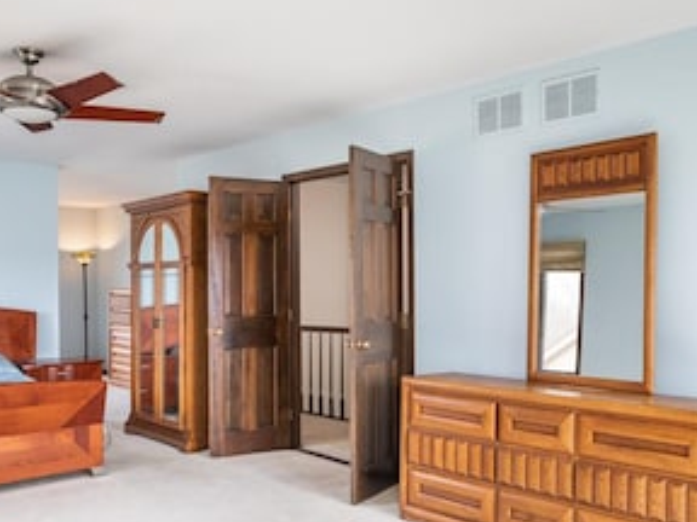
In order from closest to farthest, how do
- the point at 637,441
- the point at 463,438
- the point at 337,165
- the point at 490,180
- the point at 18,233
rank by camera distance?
the point at 637,441, the point at 463,438, the point at 490,180, the point at 337,165, the point at 18,233

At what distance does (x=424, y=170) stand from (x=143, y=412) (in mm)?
3510

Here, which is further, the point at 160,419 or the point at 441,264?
the point at 160,419

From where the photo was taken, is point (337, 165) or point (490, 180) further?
point (337, 165)

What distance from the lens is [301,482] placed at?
16.0 ft

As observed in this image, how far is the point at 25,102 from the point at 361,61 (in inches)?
71.6

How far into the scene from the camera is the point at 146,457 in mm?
5619

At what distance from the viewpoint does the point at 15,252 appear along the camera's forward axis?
702 centimetres

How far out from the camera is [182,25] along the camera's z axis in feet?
12.0

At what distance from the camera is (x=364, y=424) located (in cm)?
451

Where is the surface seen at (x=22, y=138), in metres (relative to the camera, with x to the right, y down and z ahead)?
(-2.65, -0.98, 6.06)

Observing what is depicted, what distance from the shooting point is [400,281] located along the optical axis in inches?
194

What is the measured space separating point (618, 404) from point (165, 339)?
13.5 ft

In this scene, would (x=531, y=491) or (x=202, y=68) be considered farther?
(x=202, y=68)

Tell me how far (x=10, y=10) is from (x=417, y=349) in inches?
118

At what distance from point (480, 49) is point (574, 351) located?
5.61ft

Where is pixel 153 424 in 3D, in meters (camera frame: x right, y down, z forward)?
(-1.70, 1.45, 6.33)

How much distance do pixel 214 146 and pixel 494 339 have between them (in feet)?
11.3

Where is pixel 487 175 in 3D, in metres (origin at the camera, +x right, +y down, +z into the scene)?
(0.86, -0.52, 4.46)

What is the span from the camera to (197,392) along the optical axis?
5.93m

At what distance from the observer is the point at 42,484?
4816mm

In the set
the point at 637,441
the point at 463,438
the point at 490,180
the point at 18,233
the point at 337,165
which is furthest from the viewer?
the point at 18,233

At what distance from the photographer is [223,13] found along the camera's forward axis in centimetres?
349
